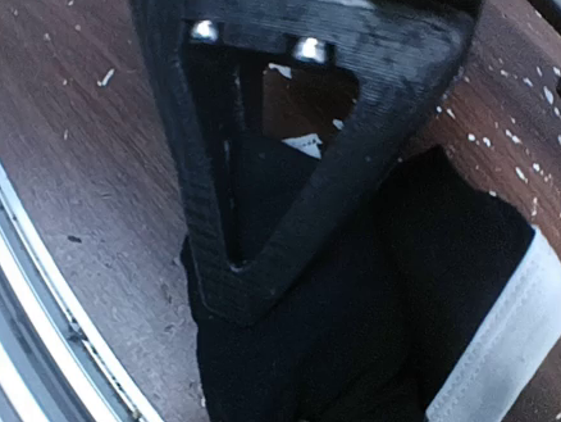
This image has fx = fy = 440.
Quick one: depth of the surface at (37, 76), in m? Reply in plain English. Approximately 0.149 meters.
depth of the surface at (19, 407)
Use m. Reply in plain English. Estimated at 0.120 meters.
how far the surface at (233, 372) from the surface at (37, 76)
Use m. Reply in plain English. About 0.136 meters apart.
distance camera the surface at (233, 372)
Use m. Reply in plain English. 0.097 meters or so.
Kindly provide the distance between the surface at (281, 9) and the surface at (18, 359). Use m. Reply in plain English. 0.137 meters or so.
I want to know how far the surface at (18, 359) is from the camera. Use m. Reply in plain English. It's roughly 0.125 meters from the lens.
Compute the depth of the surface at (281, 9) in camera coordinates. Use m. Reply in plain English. 0.066 meters, roughly.
